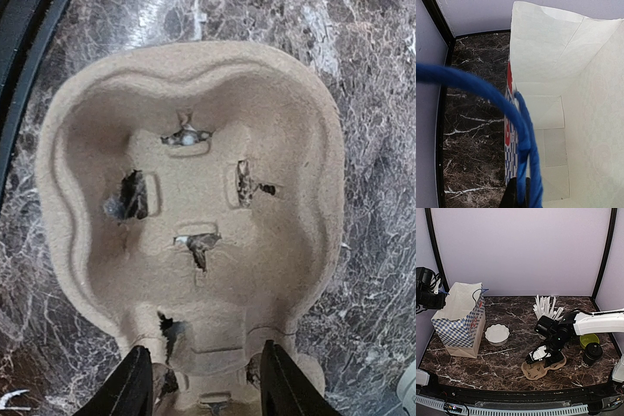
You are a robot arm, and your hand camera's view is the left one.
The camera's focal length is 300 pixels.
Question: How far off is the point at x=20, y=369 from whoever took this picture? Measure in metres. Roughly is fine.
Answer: Around 0.15 m.

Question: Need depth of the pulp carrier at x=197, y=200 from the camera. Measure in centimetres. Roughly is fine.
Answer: Around 14 cm.

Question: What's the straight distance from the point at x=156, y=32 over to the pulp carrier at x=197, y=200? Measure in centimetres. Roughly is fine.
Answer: Around 8 cm.

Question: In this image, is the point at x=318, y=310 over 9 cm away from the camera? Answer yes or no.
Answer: Yes.

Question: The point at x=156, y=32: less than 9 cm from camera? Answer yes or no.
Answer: No.

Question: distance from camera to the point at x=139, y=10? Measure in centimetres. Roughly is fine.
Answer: Around 12 cm.

